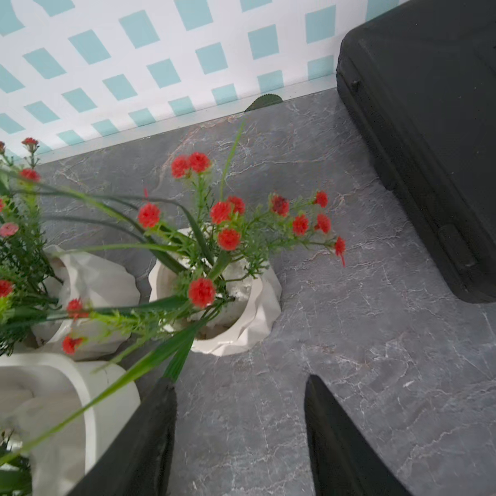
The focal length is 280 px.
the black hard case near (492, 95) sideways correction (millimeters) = right: 172
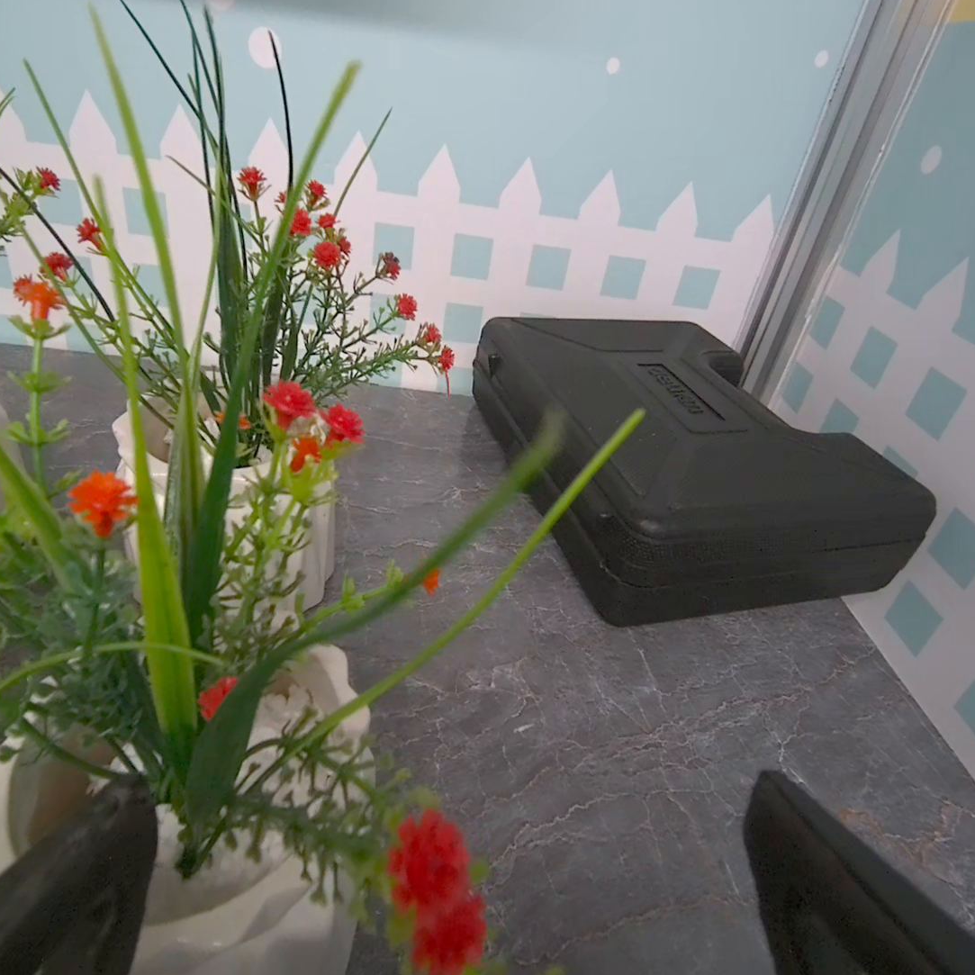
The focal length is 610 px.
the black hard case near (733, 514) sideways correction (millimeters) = right: 126
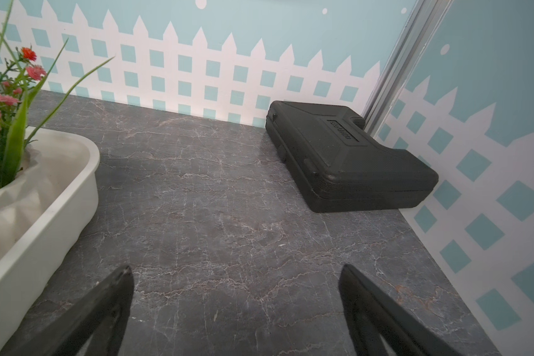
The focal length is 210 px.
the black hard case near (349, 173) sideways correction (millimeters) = right: 138
